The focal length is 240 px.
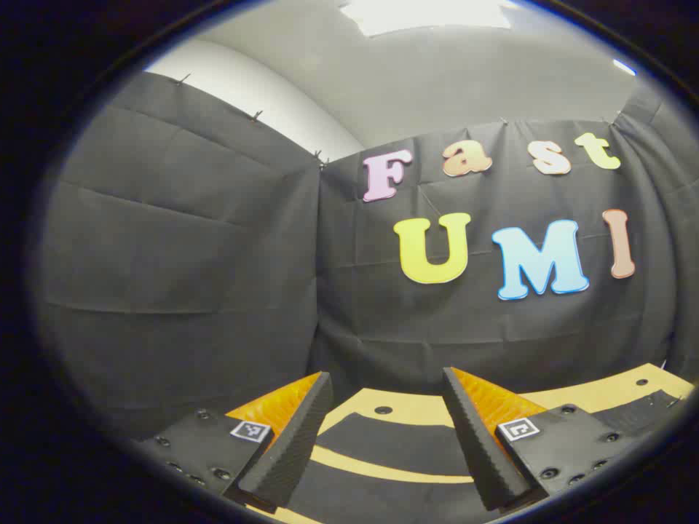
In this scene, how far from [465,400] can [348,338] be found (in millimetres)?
1166

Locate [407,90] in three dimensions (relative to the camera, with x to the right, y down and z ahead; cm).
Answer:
(67.1, -277.1, 233.0)

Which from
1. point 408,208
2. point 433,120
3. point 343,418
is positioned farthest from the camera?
point 433,120

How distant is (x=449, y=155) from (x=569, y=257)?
2.710 feet

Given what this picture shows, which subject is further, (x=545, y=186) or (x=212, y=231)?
(x=212, y=231)

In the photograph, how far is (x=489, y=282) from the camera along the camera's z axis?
786 millimetres

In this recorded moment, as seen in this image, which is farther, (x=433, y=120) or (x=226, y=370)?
(x=433, y=120)

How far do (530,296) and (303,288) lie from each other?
121.2cm

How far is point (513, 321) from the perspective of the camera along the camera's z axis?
690 millimetres

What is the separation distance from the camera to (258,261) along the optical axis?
1193 mm

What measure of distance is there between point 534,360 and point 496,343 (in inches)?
7.44

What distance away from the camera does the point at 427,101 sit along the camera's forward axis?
242.9cm

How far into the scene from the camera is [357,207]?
53.12 inches

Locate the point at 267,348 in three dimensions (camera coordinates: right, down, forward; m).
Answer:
(-0.457, 0.516, 1.112)

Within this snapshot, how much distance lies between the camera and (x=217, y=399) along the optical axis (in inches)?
29.84

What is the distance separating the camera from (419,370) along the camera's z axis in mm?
897

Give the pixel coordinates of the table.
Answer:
(605, 393)

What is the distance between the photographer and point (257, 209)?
1259 mm
